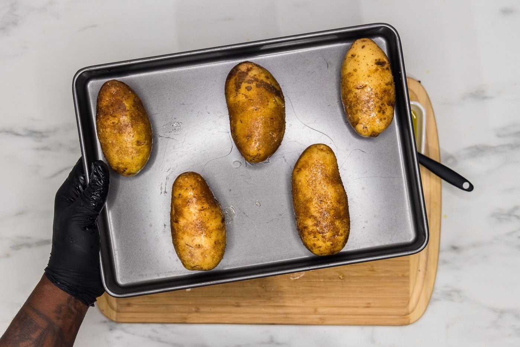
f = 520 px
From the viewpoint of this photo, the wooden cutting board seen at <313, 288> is 70.9 centimeters away.
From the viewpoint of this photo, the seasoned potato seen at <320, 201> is 62.2 centimeters away.
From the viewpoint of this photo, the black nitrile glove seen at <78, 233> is 65.2 centimeters away.
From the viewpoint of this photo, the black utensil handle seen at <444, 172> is 68.3 centimeters away.
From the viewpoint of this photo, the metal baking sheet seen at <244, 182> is 67.3 centimeters away.
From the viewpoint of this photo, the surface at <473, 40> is 74.7 centimeters away.
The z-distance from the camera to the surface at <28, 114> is 75.8 centimeters.
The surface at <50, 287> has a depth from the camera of 67.7 centimeters.
